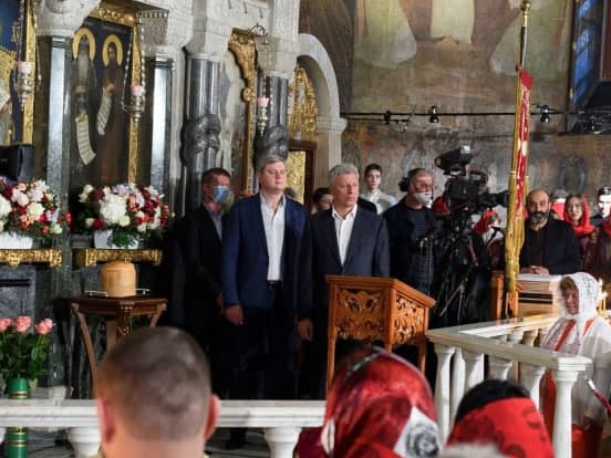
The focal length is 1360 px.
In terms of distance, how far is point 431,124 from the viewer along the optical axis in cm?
1878

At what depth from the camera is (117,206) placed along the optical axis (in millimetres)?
9801

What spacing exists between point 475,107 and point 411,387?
644 inches

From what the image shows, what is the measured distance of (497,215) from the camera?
1413cm

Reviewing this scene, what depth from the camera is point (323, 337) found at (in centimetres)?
854

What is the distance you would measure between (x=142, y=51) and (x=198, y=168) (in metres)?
1.12

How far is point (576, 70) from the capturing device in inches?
746

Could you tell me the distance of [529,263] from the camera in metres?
10.9

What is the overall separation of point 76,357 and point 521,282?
3.19 metres

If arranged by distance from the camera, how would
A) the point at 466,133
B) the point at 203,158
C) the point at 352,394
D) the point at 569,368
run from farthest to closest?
1. the point at 466,133
2. the point at 203,158
3. the point at 569,368
4. the point at 352,394

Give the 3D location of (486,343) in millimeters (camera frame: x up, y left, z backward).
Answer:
(-509, -801, -6080)

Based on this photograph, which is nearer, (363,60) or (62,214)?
(62,214)

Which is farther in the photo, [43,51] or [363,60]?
[363,60]

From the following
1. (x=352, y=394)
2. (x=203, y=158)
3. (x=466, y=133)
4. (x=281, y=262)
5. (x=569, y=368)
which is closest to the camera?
(x=352, y=394)

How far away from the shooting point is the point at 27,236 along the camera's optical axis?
906cm

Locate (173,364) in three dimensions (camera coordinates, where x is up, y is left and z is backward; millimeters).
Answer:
(-204, 199, -2040)

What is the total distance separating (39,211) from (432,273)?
281cm

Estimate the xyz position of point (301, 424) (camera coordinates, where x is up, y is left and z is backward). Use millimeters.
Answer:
(-603, 12, -4194)

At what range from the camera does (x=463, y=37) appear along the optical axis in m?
18.8

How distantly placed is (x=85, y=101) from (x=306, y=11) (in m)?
7.49

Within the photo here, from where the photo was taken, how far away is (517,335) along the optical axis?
7360 millimetres

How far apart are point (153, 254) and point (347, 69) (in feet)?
28.8

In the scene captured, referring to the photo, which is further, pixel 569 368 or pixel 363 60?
pixel 363 60
